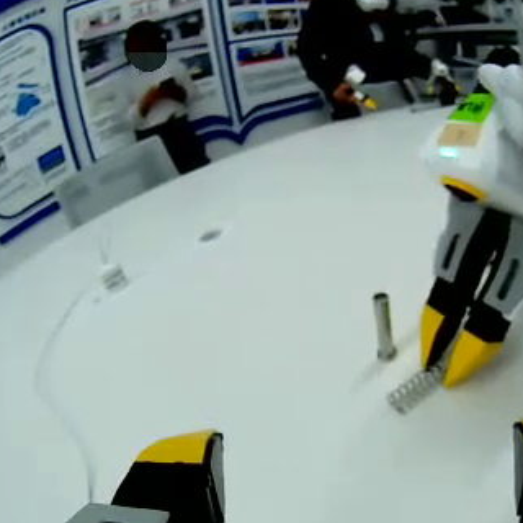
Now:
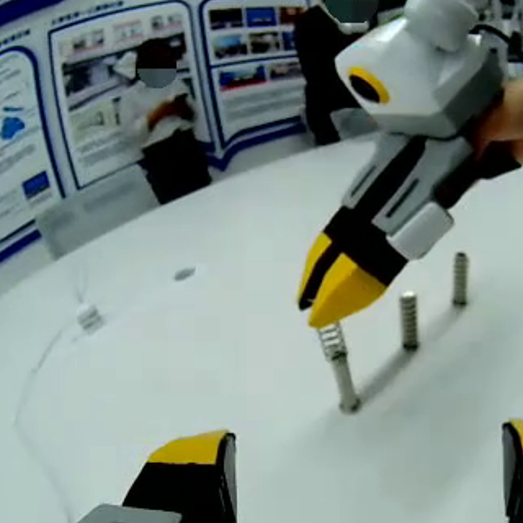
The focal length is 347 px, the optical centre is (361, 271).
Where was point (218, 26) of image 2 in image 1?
[236, 3]
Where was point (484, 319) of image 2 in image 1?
hidden
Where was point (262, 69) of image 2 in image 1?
[280, 45]
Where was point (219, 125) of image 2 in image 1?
[237, 99]
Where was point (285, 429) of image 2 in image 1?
[320, 375]
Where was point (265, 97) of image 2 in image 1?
[283, 72]
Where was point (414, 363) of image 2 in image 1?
hidden
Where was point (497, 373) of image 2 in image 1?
out of view
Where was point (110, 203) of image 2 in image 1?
[126, 175]
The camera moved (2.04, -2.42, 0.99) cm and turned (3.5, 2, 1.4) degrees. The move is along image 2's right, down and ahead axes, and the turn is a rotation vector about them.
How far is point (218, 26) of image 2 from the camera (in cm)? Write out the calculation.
In image 1: (236, 3)
Lens distortion: too large to triangulate
Estimated depth ~ 175.6 cm
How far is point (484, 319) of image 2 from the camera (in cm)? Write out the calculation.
In image 1: hidden, so can't triangulate
Estimated depth ~ 32.8 cm
